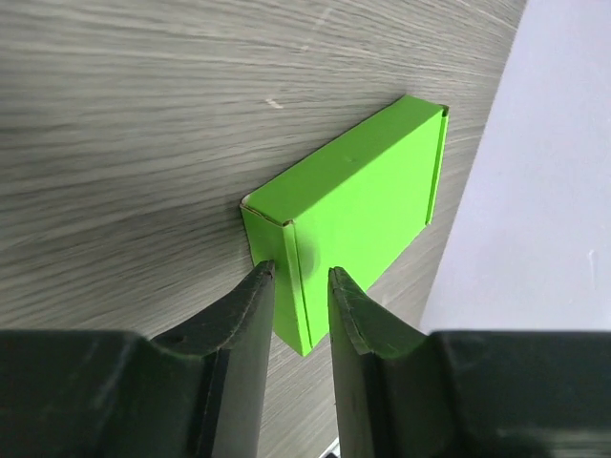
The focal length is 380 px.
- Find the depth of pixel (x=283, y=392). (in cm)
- 24.0 centimeters
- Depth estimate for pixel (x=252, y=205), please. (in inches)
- 5.6 inches
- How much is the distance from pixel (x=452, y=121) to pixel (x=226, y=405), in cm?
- 28.2 centimeters
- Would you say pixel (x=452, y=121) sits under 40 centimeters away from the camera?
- Yes
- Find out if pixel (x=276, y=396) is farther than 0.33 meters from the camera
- No
